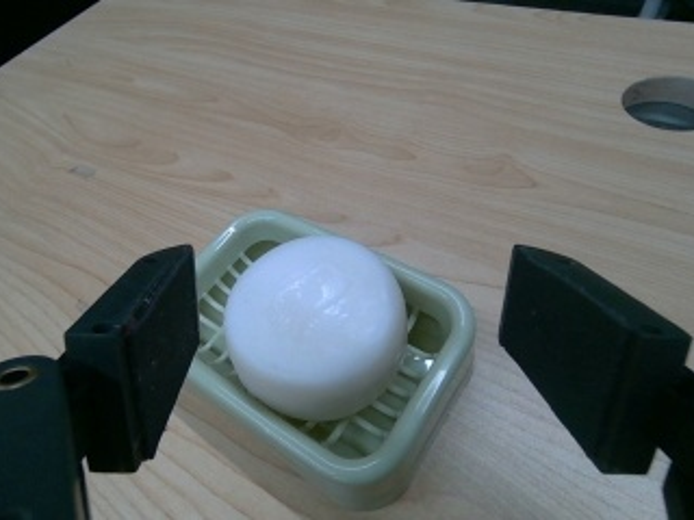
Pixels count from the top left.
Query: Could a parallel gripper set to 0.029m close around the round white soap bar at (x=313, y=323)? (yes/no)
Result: no
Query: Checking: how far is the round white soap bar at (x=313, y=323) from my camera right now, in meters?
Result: Depth: 0.160m.
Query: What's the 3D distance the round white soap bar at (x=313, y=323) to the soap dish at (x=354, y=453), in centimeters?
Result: Estimated: 4.6cm.
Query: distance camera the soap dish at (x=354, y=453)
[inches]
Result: It's about 6.2in away.
